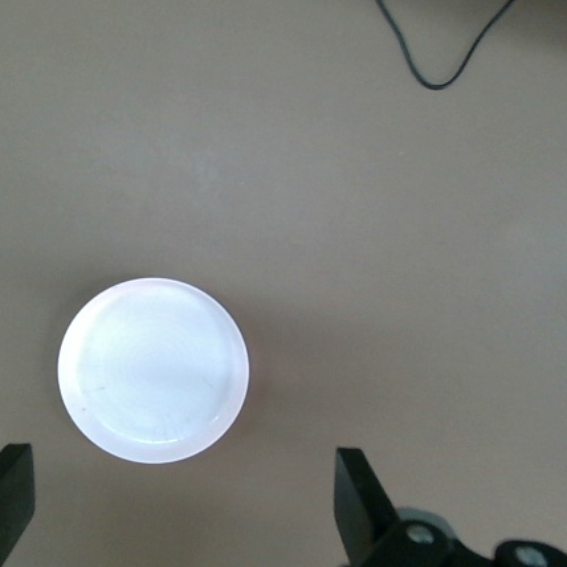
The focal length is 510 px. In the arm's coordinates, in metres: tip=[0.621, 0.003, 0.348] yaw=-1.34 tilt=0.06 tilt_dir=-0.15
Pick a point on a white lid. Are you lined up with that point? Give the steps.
White lid: pixel (154, 363)
Where the gripper would land: (201, 313)
Error right in the picture ≈ -0.048 m
Error up in the picture ≈ -0.050 m
Picture right, in the arm's axes = (cos(yaw), sin(yaw)) = (cos(-1.34), sin(-1.34)) = (0.229, -0.973)
Picture up, in the arm's axes = (-sin(yaw), cos(yaw)) = (0.973, 0.229)
Move = error right * picture right + error up * picture up = -0.048 * (0.229, -0.973) + (-0.050) * (0.973, 0.229) = (-0.060, 0.035) m
New position = tip + move = (0.621, 0.003) + (-0.060, 0.035) = (0.561, 0.038) m
Distance to move = sqrt((-0.060)^2 + 0.035^2) = 0.069 m
Lined up (within 0.02 m)? 0.069 >= 0.02, so no
